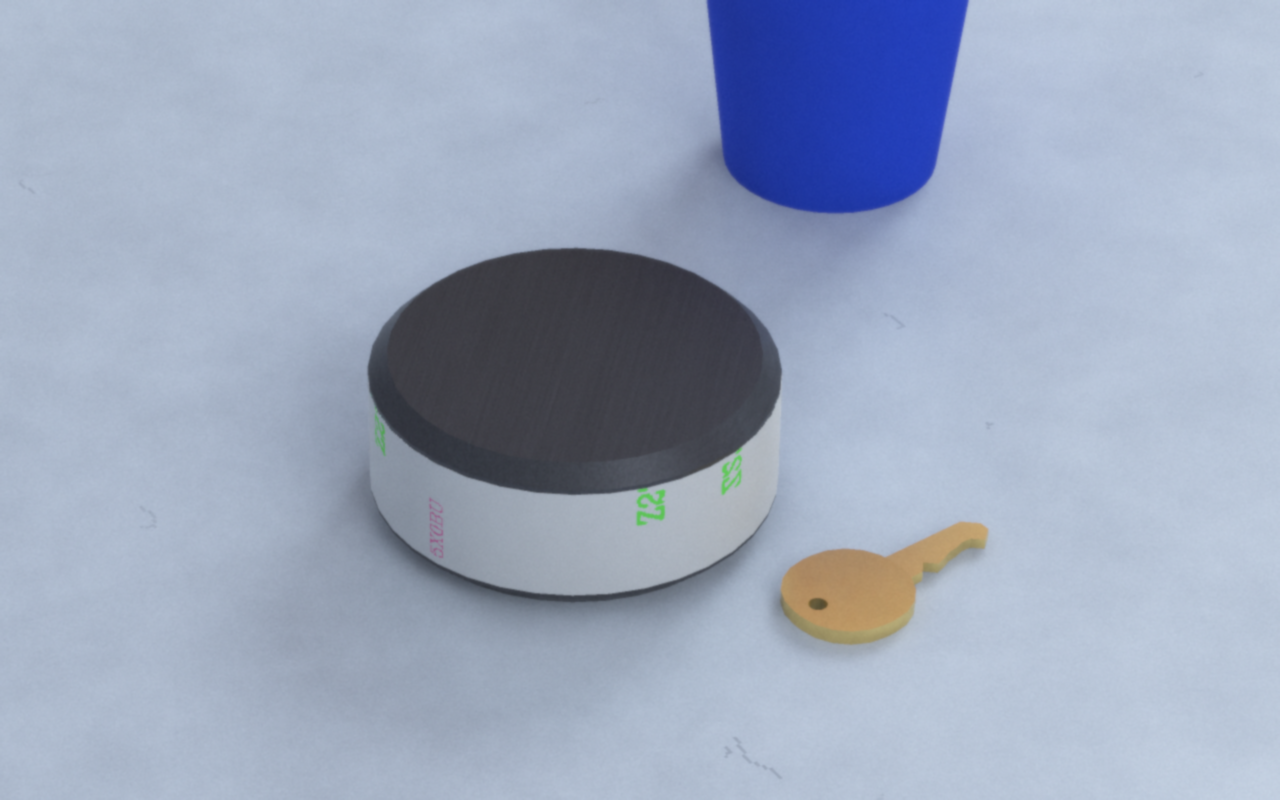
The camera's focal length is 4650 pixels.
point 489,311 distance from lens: 96.3 centimetres.
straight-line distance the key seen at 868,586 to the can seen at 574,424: 6.9 centimetres.
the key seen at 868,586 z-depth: 94.1 centimetres.
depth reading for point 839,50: 102.8 centimetres.
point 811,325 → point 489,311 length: 9.1 centimetres.
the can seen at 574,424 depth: 93.1 centimetres.
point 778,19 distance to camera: 102.7 centimetres.
